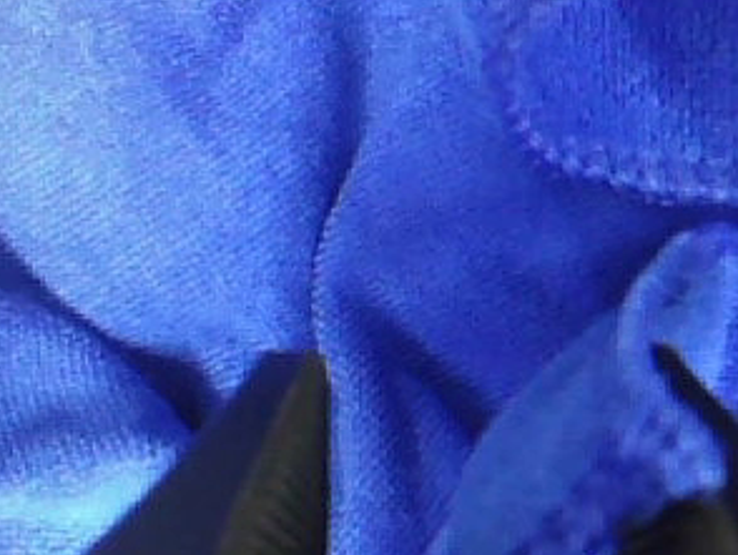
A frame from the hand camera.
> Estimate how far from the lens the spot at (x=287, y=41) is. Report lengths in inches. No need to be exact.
7 in
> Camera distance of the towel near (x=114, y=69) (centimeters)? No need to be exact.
17 cm
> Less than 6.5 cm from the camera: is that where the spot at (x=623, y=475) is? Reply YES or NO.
NO
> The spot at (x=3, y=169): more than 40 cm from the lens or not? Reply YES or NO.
NO
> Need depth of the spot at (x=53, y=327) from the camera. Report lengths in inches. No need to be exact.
7 in
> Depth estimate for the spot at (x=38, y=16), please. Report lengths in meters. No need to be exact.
0.17 m
